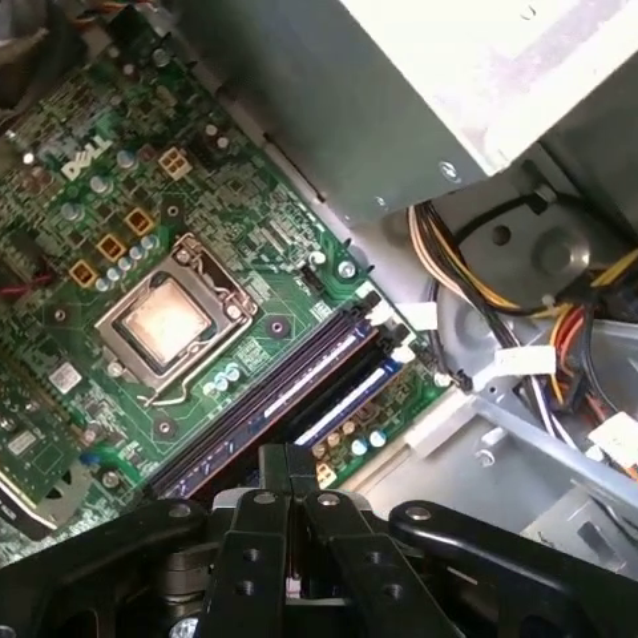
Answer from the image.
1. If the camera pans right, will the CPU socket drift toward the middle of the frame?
No
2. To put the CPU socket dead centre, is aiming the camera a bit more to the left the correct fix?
Yes
